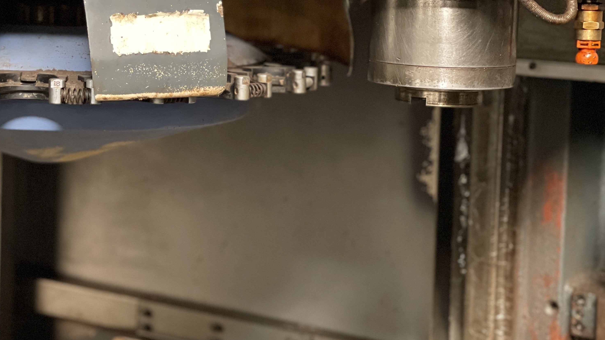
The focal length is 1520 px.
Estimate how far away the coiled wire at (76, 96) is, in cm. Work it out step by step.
Endpoints: (61, 95), (90, 96)
Real size: about 2.9 cm
Size in pixels = sqrt((90 - 61)^2 + (96 - 95)^2) = 29 px
Depth = focal length * real size / size in pixels = 1520 * 2.9 / 29 = 152.0 cm
